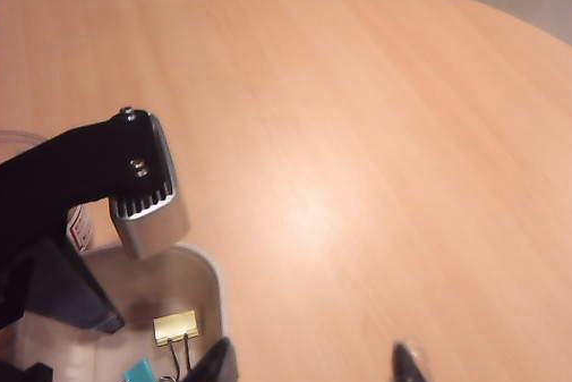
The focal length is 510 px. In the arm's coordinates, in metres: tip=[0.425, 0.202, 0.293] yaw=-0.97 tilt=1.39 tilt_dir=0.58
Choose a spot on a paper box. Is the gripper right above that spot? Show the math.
Paper box: at (208, 273)
Spot straight below the gripper: below the image
Error right in the image ~ -0.070 m
Error up in the image ~ 0.146 m
Image right, in the arm's axes = (cos(yaw), sin(yaw)) = (cos(-0.97), sin(-0.97)) = (0.565, -0.825)
Image up, in the arm's axes = (-sin(yaw), cos(yaw)) = (0.825, 0.565)
Move = error right * image right + error up * image up = -0.070 * (0.565, -0.825) + 0.146 * (0.825, 0.565) = (0.081, 0.140) m
Target = tip + move = (0.425, 0.202) + (0.081, 0.140) = (0.506, 0.342) m
Length of the move = sqrt(0.081**2 + 0.140**2) = 0.162 m
Lined up (within 0.02 m)? 0.162 >= 0.02, so no
